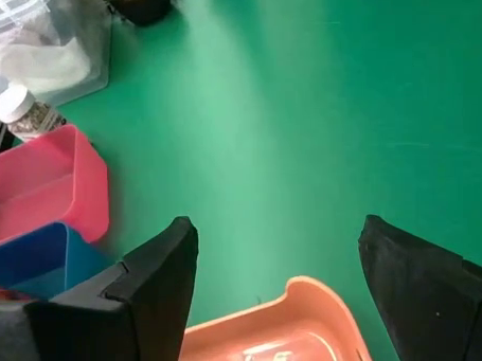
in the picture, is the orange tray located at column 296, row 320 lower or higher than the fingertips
lower
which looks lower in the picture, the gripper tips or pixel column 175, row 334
pixel column 175, row 334
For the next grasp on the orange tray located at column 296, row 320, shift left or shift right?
right
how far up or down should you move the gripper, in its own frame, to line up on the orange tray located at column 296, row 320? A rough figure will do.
down 5 in
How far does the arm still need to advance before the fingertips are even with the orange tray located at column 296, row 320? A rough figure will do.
~4 in
